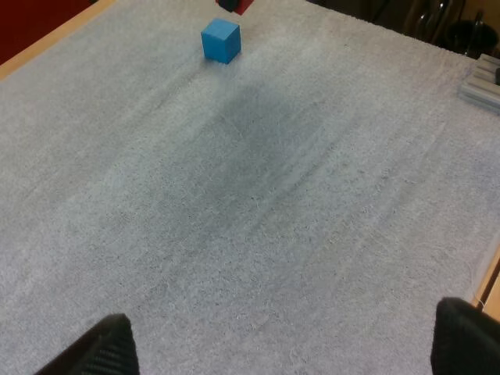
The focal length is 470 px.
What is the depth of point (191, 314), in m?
0.463
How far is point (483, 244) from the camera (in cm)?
49.5
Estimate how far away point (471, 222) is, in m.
0.511
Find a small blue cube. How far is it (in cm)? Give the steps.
Pixel: (221, 38)
Edge pixels: (201, 35), (240, 46)
Apparent span = sqrt((240 - 201)**2 + (46 - 35)**2) = 41 px
Physical span ~ 5.9 cm
Depth = focal length * physical span / apparent span = 470 * 5.9 / 41 = 67.6 cm
